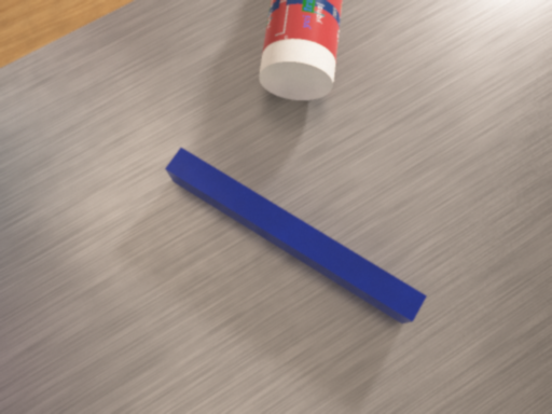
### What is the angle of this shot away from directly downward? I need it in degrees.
16

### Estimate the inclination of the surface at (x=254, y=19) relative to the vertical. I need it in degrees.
90

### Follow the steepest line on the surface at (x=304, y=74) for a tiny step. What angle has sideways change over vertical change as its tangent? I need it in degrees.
0

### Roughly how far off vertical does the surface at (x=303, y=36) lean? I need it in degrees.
86

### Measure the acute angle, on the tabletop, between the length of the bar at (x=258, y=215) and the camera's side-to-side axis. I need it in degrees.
32

